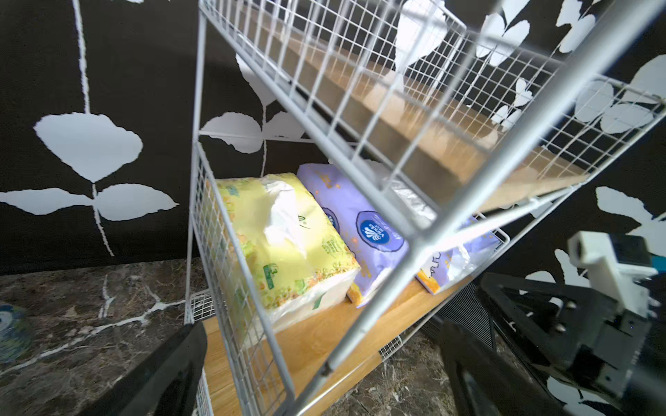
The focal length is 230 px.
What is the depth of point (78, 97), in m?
0.272
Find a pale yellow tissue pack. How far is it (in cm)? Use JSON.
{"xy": [304, 267], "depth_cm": 16.4}
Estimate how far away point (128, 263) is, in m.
0.406
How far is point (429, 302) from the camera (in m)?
0.253
